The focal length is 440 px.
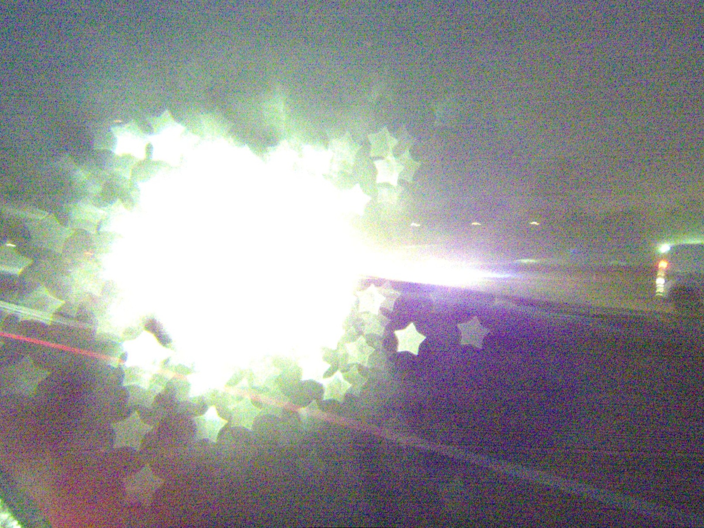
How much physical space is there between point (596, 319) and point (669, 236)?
6412mm

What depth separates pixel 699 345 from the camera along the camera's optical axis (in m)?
6.19

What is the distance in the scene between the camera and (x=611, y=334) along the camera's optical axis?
758 centimetres

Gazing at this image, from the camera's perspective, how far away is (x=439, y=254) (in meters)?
65.9

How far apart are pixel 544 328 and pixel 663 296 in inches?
216

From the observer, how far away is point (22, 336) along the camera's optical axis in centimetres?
885

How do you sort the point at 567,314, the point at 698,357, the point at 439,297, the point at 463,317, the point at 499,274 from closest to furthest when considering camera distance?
the point at 698,357 < the point at 567,314 < the point at 463,317 < the point at 439,297 < the point at 499,274

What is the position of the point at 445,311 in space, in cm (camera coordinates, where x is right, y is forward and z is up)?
(238, 1111, -116)

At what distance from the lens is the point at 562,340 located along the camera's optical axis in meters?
7.72

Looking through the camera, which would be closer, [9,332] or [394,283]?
[9,332]

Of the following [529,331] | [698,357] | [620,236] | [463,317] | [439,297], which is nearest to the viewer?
[698,357]

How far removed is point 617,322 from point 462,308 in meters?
4.17

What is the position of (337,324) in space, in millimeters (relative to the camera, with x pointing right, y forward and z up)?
(-302, 9065, -1223)

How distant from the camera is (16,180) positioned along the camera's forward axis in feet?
149

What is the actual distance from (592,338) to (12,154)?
5472cm

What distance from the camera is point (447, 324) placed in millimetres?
8656

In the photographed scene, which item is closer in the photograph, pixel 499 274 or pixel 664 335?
pixel 664 335

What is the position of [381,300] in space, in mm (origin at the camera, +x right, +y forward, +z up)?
(1002, 14941, -1203)

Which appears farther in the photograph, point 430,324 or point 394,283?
point 394,283

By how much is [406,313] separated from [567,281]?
839 inches

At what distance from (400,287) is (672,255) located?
24.1 feet

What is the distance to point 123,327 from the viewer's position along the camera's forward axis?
9.99 meters

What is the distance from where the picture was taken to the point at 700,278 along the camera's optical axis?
35.7 feet
